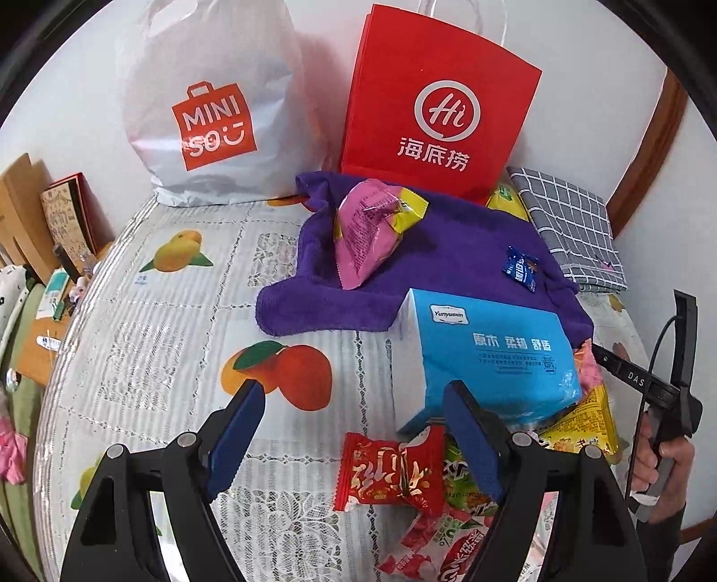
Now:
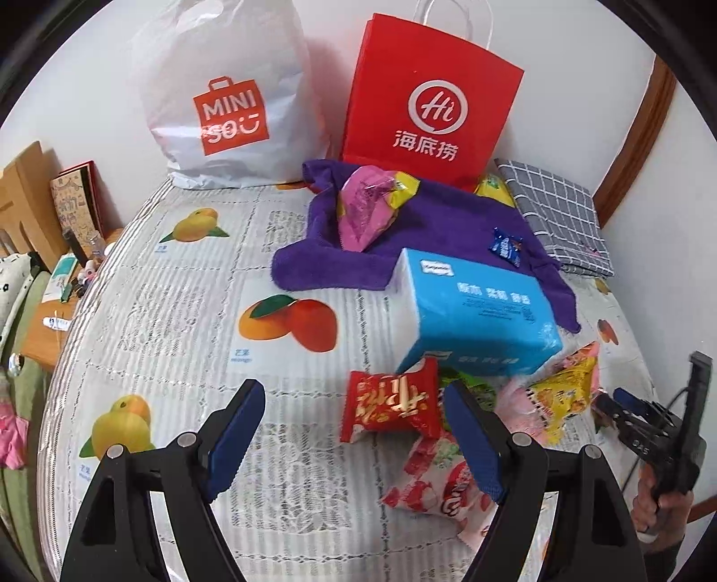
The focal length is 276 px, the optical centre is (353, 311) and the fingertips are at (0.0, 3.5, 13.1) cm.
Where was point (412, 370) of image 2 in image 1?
[415, 443]
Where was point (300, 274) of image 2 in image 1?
[289, 316]
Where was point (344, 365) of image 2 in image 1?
[339, 425]
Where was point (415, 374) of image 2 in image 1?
[418, 447]
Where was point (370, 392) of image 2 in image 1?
[367, 464]
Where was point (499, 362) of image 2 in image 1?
[514, 417]
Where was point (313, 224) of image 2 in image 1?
[304, 255]
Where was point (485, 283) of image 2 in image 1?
[502, 331]
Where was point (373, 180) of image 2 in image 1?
[374, 199]
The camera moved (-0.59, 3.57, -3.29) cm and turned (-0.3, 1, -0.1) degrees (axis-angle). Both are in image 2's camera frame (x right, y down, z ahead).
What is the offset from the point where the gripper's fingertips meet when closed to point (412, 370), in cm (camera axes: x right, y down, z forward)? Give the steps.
Same point in image 1: (415, 443)
Lens distortion: too large to triangulate
Depth ≈ 17.7 cm
Right of the camera ≈ 3.9 cm
Down from the camera ≈ 4.0 cm
From the fingertips = (right, down, depth) - fingertips = (3.9, 4.0, 17.7) - (0.0, 3.5, 13.1) = (3.9, 0.5, 4.6) cm
Between the fingers? no
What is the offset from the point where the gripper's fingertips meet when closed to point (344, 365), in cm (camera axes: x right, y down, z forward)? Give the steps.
Same point in image 1: (339, 425)
Lens distortion: too large to triangulate
Depth ≈ 21.2 cm
Right of the camera = (x - centre x) * depth / focal length = (344 - 353) * 21.2 / 276 = -0.7 cm
Down from the camera = (y - centre y) * depth / focal length = (365 - 311) * 21.2 / 276 = 4.1 cm
From the fingertips = (right, down, depth) - fingertips = (-0.7, 4.1, 21.2) - (0.0, 3.5, 13.1) = (-0.7, 0.6, 8.1) cm
Between the fingers? no
